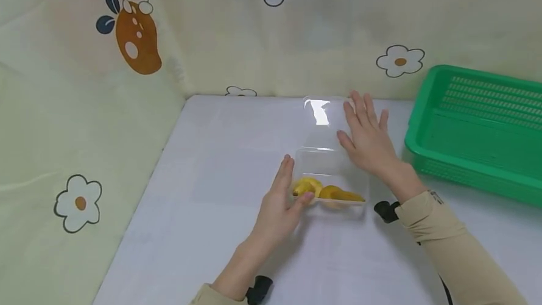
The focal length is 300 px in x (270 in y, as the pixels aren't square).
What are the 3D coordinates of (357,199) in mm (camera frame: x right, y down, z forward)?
(144, 85, 483)

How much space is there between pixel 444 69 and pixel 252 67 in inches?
15.72

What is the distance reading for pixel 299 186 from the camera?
0.487 metres

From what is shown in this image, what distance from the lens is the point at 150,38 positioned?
0.589m

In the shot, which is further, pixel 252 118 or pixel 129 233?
pixel 252 118

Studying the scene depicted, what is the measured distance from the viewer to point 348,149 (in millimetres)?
460

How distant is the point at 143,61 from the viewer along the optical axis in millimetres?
564

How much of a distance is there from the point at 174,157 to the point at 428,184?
0.509m

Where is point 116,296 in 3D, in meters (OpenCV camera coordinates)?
(-0.235, 0.244, 0.483)

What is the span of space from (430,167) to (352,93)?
0.199m

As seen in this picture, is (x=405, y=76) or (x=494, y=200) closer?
(x=494, y=200)

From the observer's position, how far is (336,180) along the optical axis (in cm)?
55.1

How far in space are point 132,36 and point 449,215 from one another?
1.877 feet

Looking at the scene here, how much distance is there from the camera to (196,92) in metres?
0.767

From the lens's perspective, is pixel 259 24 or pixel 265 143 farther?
pixel 265 143

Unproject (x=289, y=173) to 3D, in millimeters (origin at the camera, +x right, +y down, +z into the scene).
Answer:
(29, 36, 455)

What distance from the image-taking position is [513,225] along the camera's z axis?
46.6 cm

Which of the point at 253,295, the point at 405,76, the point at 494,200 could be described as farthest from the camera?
the point at 405,76

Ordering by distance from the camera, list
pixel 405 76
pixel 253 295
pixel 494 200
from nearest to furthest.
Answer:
pixel 253 295 → pixel 494 200 → pixel 405 76

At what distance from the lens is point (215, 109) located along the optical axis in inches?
28.33

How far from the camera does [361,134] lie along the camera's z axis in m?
0.458

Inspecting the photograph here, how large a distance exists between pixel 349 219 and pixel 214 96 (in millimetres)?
470

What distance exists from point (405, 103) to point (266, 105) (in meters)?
0.332
